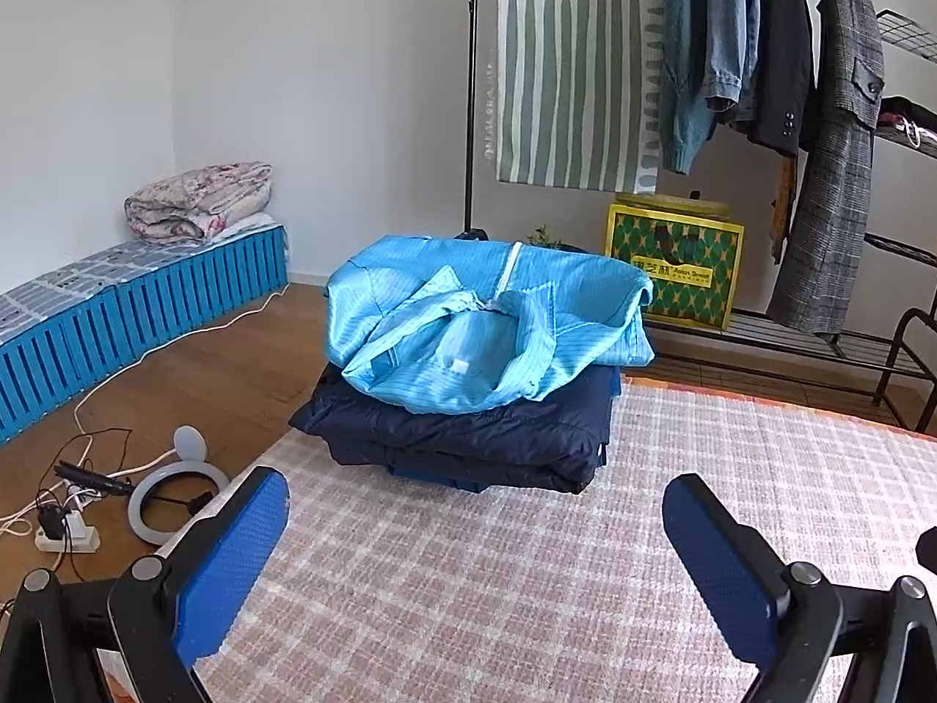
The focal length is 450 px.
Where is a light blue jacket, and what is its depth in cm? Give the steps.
Pixel: (492, 315)
Endpoints: (327, 322), (645, 333)
Span in the image = sqrt((645 - 327)**2 + (333 - 322)**2) = 318 px
Actual span ~ 30.9 cm
Distance = focal length * actual span / span in the image = 450 * 30.9 / 318 = 43.7 cm
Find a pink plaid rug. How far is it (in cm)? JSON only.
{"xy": [544, 616], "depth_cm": 31.3}
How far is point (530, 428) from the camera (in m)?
0.35
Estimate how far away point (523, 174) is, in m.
1.11
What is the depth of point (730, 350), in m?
1.33
